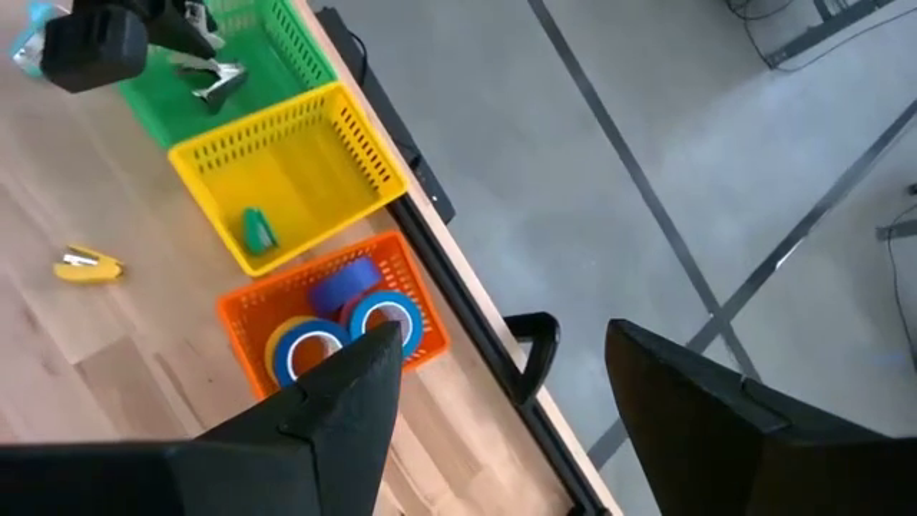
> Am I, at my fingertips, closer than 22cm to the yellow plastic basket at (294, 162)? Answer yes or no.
No.
